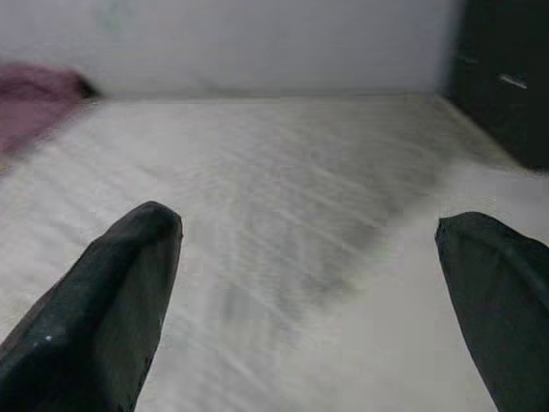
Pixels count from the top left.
Operator: Which is the closer of the two, the point at <92, 248> or the point at <277, 334>?
Robot: the point at <92, 248>
Operator: How much distance lies between the point at <92, 248> and the point at <505, 249>, point to point?
Robot: around 78 millimeters
Operator: Please tell me the depth of the point at <237, 260> as seen from the camera.
Robot: around 671 millimeters
Operator: Ranking the point at <512, 302> and the point at <78, 233> by distance from the camera, which comes out farther?
Robot: the point at <78, 233>
Operator: Camera-to-point at <505, 249> range?
Robot: around 75 millimeters
Operator: Could you tell me how far apart the point at <516, 285> and the point at <78, 233> really are?
Robot: around 803 millimeters
Operator: Determine whether the point at <516, 285> is positioned at a distance of less than 30 millimeters from the camera. Return a boolean.
Robot: false
